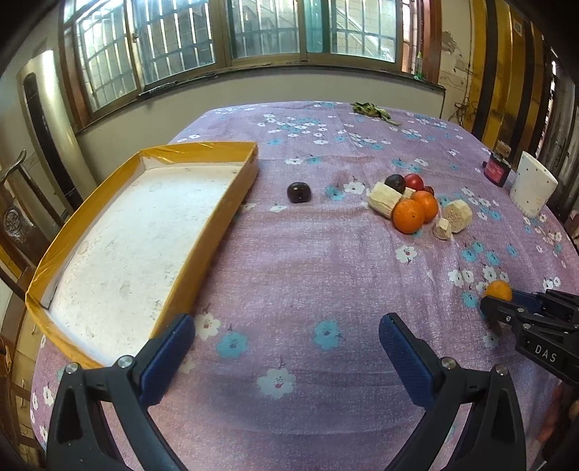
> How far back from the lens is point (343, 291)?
About 17.4 centimeters.
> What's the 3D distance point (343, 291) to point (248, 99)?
About 130.4 centimeters.
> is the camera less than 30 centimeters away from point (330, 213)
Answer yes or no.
Yes.
